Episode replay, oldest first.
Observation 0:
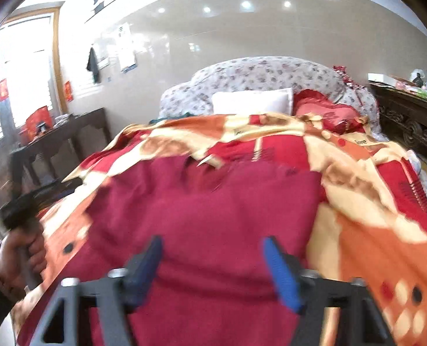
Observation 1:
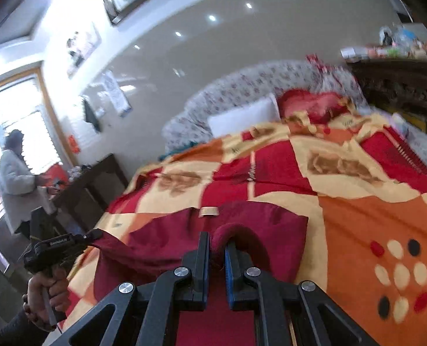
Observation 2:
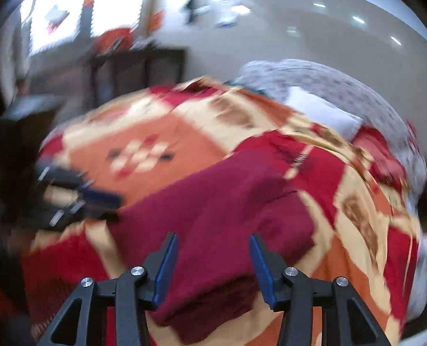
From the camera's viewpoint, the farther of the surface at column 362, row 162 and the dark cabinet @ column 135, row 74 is the dark cabinet @ column 135, row 74.
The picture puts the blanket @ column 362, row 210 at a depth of thirty-three centimetres.
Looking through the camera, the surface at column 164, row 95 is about sixty centimetres away.
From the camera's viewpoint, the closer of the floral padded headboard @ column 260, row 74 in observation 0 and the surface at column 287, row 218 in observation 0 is the surface at column 287, row 218 in observation 0.
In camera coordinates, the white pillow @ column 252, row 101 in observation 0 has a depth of eighty-one centimetres.
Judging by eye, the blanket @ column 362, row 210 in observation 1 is twenty-two centimetres from the camera.
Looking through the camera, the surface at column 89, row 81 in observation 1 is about one hundred forty-seven centimetres away.
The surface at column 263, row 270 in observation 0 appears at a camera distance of seventeen centimetres.
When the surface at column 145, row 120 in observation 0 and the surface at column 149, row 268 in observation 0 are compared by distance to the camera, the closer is the surface at column 149, row 268 in observation 0.
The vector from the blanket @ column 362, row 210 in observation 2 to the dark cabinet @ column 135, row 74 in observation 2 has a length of two hundred seventy-five centimetres.
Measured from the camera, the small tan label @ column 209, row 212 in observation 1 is thirty-eight centimetres away.
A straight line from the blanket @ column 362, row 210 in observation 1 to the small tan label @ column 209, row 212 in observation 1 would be thirty-one centimetres long.
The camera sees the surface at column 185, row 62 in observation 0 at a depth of one hundred seventeen centimetres.
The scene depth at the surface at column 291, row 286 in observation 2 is six centimetres.
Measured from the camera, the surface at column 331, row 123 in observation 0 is sixty-four centimetres away.
